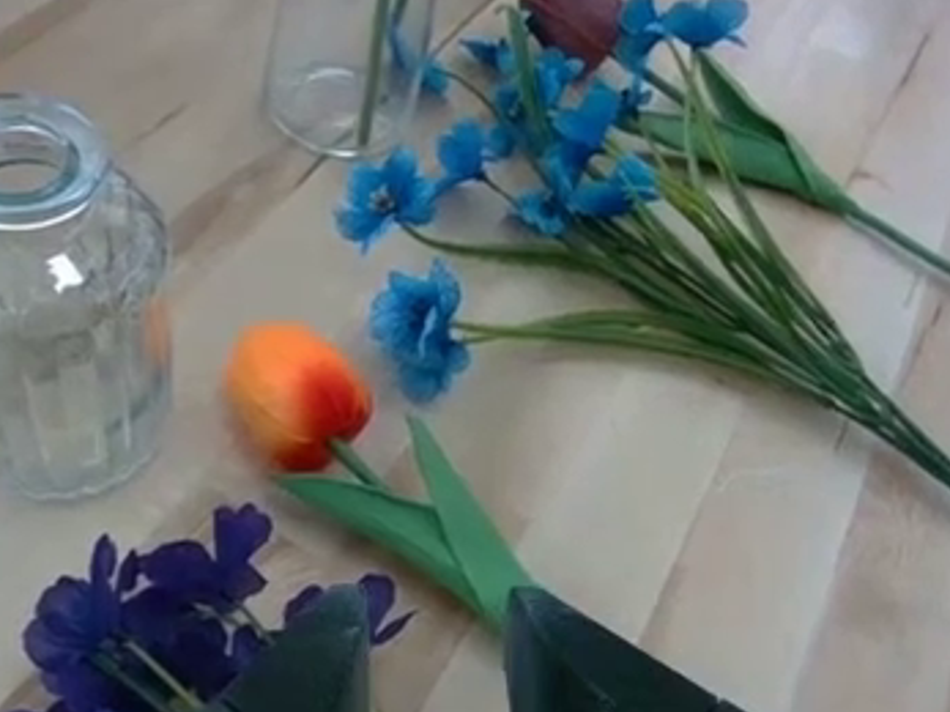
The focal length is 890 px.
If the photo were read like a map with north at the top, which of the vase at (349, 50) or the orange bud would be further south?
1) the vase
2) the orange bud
2
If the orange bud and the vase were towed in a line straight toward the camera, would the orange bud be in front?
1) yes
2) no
1
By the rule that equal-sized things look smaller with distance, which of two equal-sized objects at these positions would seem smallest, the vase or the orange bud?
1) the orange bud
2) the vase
2
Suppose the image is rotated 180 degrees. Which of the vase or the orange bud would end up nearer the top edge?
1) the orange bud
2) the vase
1
